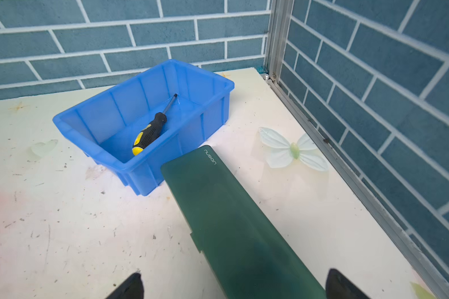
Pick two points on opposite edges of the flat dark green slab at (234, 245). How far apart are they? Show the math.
Real span ≈ 7.3 cm
Edges: (209, 265), (268, 219)
Span in the image = √((268 - 209)² + (265 - 219)²) = 75 px
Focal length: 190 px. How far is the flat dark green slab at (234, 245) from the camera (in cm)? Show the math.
Depth = focal length · real span / span in the image = 190 · 7.3 / 75 = 18.5 cm
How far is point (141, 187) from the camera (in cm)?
22.7
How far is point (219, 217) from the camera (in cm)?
20.4
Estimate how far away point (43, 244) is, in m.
0.201
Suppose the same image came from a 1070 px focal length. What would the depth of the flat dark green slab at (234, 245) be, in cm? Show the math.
Depth = focal length · real span / span in the image = 1070 · 7.3 / 75 = 104.1 cm
